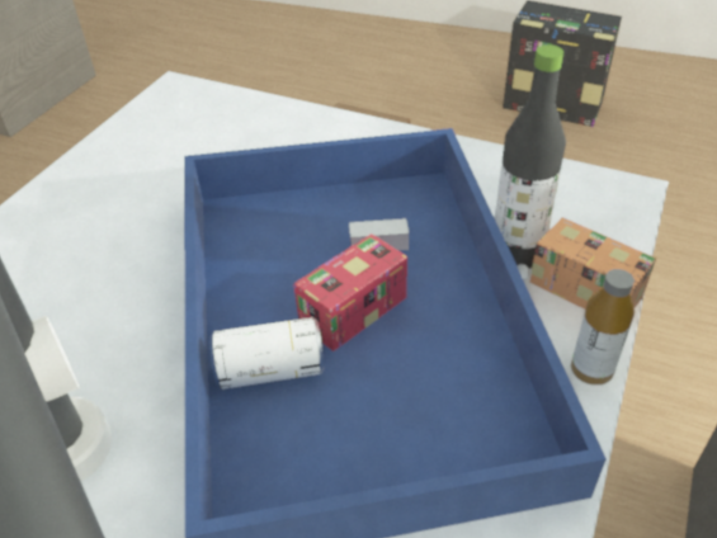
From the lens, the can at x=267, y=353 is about 82.4 cm away.
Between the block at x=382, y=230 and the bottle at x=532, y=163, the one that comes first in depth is the bottle.
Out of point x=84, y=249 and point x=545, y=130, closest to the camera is point x=545, y=130.
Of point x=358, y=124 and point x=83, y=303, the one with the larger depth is point x=358, y=124.
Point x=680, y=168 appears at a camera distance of 238.3 cm.
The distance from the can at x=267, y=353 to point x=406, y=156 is 44.4 cm.
